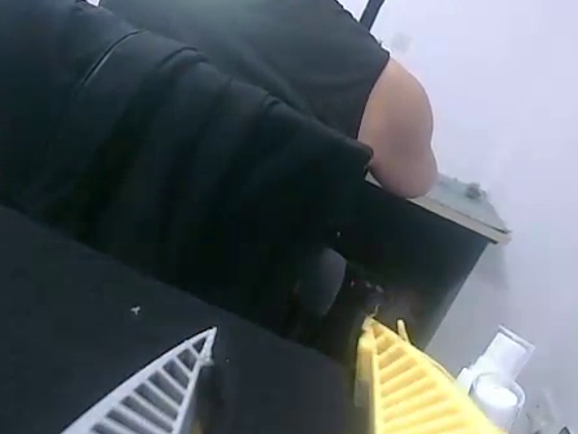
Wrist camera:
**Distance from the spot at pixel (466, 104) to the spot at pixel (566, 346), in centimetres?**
71.7 centimetres

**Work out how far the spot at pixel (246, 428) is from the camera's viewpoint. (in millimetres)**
355 millimetres

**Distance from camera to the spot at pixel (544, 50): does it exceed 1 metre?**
yes

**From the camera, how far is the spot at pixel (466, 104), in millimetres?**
1728 millimetres

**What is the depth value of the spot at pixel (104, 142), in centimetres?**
50.8 centimetres

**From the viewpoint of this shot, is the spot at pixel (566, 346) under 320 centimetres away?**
yes

